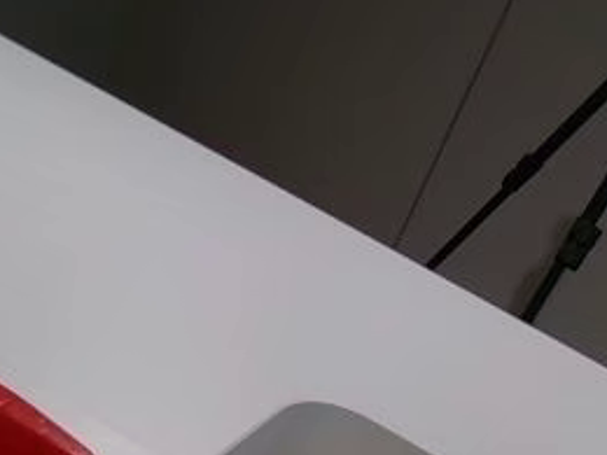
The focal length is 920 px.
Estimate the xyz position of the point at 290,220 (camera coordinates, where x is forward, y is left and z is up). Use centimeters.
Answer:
(88.6, 1.1, 0.5)

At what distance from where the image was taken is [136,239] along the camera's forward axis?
776 mm

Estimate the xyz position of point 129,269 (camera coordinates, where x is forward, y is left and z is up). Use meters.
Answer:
(0.733, 0.135, -0.035)

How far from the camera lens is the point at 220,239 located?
0.821m

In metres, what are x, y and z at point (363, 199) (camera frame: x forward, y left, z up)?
(1.889, -0.123, 0.053)

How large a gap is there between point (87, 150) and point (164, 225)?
124 millimetres

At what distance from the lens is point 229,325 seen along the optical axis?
2.357 feet

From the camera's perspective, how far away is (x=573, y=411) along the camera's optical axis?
74.3cm

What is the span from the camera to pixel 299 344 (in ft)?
2.395

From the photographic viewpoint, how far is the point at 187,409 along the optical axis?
0.611m

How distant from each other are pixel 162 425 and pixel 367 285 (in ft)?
0.960

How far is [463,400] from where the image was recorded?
72.9cm

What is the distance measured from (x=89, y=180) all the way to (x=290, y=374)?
269 millimetres

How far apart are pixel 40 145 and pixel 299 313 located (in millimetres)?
288

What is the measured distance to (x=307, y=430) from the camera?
404mm

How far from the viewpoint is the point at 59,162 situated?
2.755 ft
